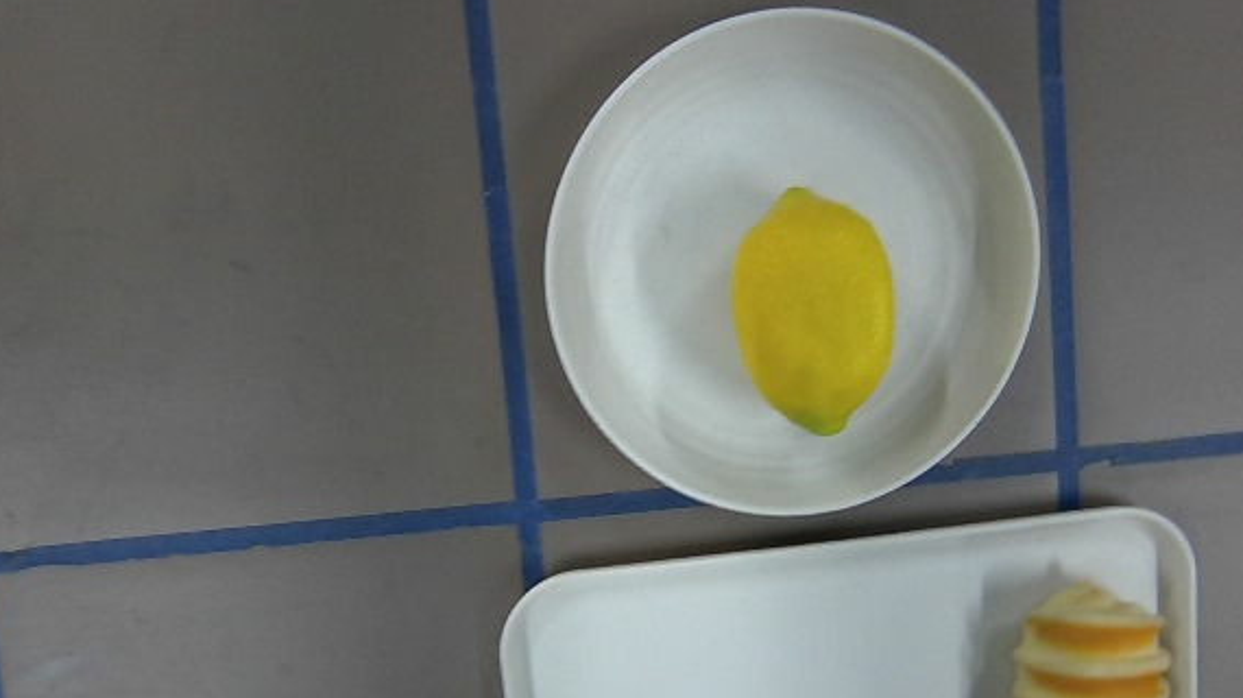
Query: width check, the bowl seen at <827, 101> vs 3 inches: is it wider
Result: Yes
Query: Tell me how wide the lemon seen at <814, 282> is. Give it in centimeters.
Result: 6.0 centimeters
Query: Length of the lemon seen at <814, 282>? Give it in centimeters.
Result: 9.1 centimeters
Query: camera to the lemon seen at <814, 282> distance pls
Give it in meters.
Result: 0.371 meters
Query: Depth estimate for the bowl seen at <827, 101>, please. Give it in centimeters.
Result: 41.5 centimeters
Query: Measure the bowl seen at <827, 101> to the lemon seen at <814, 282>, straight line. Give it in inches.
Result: 3.6 inches
